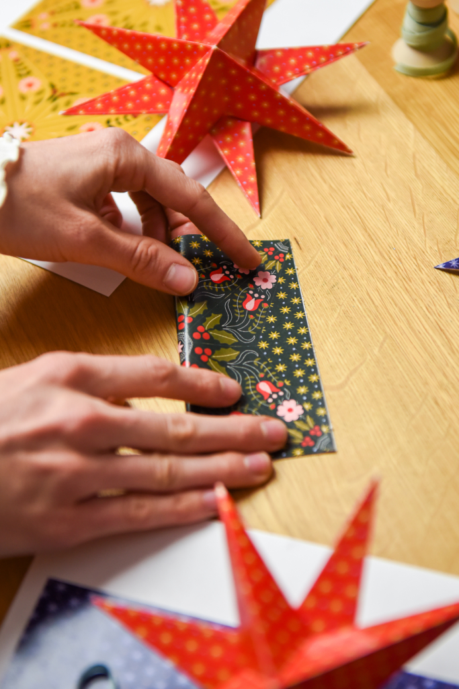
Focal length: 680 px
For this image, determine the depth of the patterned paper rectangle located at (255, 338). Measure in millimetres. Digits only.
333
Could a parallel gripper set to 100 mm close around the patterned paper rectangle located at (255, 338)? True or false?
True
